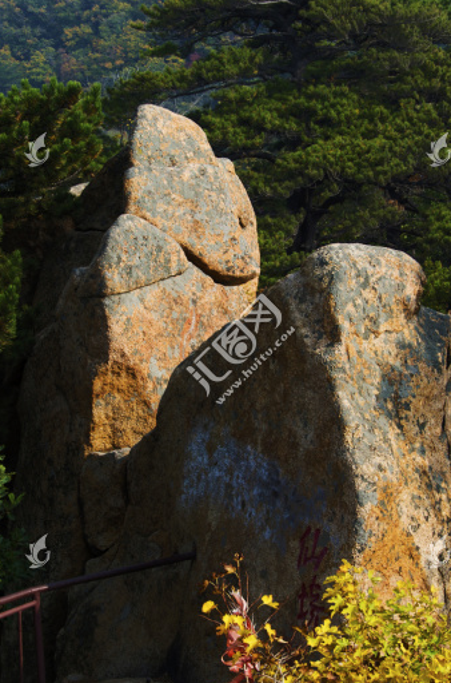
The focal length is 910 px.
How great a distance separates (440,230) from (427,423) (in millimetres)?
9950

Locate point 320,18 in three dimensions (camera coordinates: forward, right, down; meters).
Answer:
(16.84, 1.77, -5.97)

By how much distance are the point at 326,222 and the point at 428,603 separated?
45.9ft

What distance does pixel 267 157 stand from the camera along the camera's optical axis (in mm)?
16830

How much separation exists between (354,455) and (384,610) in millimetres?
1514

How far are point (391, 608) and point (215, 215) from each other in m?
5.53

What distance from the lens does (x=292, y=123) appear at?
1658cm

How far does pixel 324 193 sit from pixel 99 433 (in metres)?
10.4

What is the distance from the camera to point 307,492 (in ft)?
15.6

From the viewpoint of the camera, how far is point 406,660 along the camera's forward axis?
9.62 feet

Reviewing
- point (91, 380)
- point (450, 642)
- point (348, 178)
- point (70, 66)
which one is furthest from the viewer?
point (70, 66)

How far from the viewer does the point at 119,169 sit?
822cm

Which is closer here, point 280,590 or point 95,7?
point 280,590

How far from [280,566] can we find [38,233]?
524 centimetres

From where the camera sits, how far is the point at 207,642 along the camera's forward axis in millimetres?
5075

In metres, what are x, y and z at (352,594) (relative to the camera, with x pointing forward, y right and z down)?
(3.15, 0.44, 0.88)

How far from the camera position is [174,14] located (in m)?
16.8

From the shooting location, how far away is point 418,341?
5081 millimetres

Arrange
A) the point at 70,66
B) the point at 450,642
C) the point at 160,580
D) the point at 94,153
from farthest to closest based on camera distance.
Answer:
the point at 70,66, the point at 94,153, the point at 160,580, the point at 450,642

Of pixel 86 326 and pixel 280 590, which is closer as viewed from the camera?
pixel 280 590

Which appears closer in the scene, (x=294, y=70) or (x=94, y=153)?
(x=94, y=153)

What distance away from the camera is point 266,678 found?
3.24 m

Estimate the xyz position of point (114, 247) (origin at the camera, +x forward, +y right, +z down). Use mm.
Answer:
(7256, -885, -742)
